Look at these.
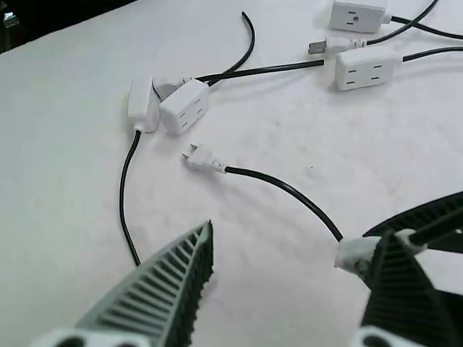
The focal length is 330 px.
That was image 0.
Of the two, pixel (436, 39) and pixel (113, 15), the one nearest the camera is pixel (436, 39).
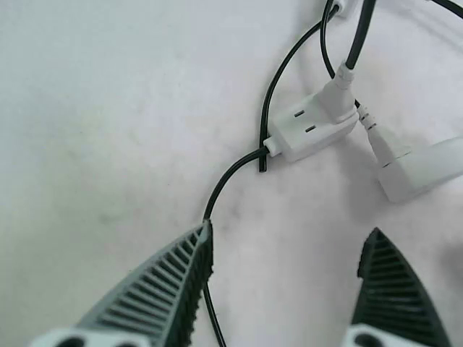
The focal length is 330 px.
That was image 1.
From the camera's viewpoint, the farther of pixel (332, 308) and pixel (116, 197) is pixel (116, 197).
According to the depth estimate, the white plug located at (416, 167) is 169 mm from the camera.
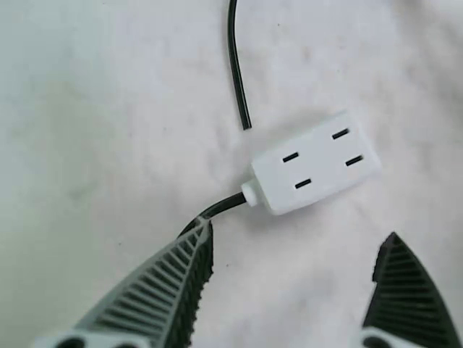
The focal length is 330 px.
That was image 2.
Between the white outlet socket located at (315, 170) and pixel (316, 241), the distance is 35 mm.
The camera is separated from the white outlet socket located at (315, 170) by 130 mm.
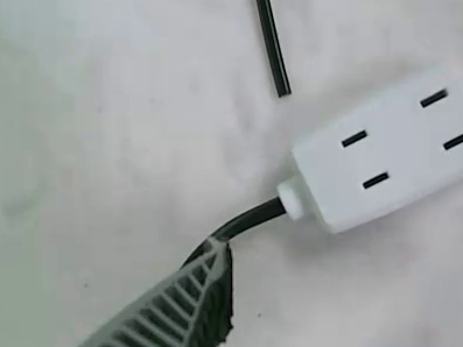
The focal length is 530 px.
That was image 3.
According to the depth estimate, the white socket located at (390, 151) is 128 mm from the camera.
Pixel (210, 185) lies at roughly 157 mm from the camera.
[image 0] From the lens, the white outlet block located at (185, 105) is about 293 mm away.
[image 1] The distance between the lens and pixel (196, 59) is 232 mm.
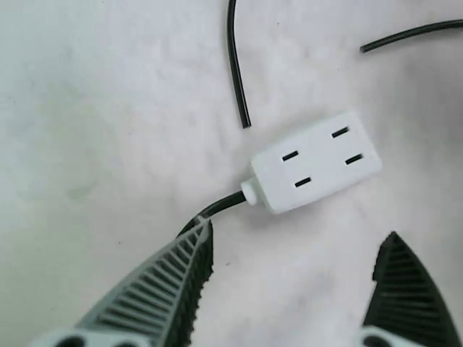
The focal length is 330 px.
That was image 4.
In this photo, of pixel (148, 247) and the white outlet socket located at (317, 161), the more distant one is pixel (148, 247).
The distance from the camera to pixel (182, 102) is 160 mm.
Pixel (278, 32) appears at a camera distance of 153 mm.
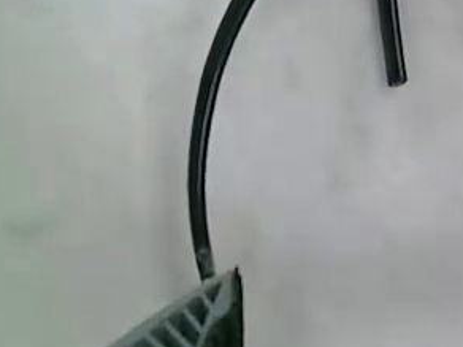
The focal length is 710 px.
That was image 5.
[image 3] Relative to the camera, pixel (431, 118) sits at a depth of 126 mm.
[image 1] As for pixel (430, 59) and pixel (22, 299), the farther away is pixel (430, 59).
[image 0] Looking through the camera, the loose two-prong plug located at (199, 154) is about 285 mm away.
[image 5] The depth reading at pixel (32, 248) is 168 mm.
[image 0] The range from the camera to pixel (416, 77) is 283 mm.
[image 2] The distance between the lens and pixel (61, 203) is 169 mm.
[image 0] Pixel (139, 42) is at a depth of 371 mm.
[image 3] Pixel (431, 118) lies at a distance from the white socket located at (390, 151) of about 13 mm.
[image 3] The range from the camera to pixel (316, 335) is 148 mm.
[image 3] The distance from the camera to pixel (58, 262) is 168 mm.
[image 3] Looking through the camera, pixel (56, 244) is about 169 mm away.
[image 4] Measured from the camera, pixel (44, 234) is 170 mm away.
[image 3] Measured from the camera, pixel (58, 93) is 171 mm away.
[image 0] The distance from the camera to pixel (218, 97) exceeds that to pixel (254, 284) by 82 mm.
